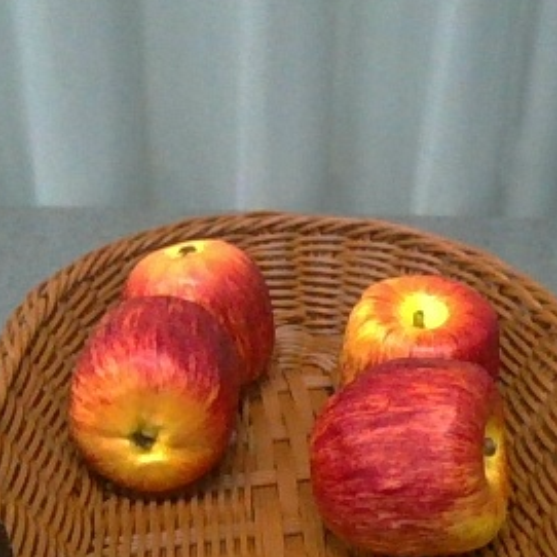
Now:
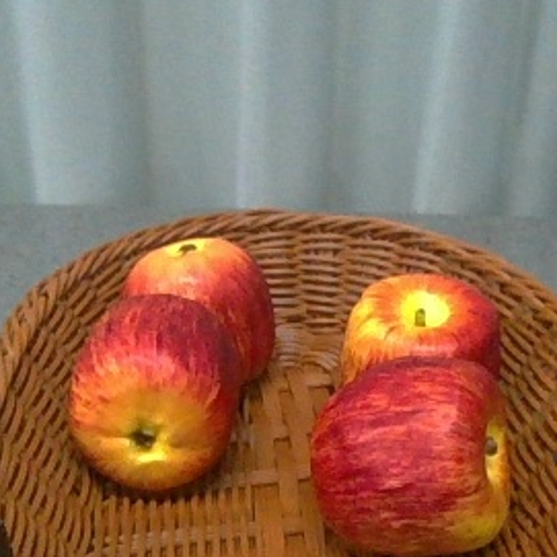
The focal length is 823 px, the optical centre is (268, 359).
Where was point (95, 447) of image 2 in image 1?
[95, 447]
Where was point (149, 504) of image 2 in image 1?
[148, 505]
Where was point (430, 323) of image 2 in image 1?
[429, 324]
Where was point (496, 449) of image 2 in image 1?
[494, 449]
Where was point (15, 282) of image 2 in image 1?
[15, 284]
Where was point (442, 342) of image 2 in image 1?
[441, 343]
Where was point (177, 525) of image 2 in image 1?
[177, 525]
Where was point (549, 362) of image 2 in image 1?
[548, 363]
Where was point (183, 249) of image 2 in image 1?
[183, 251]
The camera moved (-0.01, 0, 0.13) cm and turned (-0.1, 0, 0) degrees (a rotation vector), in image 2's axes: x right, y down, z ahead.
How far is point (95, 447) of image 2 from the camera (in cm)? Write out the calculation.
Same point in image 1: (95, 447)
Lens distortion: small
Corrected for the turn = (95, 447) rotated by (0.1, 0, 0) degrees = (95, 446)
Shift in y = 446 - 447 = -1 px, too small to triangulate
Depth by eye ~ 30.2 cm
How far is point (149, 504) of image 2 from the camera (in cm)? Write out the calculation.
Same point in image 1: (148, 505)
Lens distortion: small
Corrected for the turn = (148, 505) rotated by (0.1, 0, 0) degrees = (148, 504)
Shift in x = 148 - 149 = -1 px, too small to triangulate
Depth by eye ~ 31.7 cm
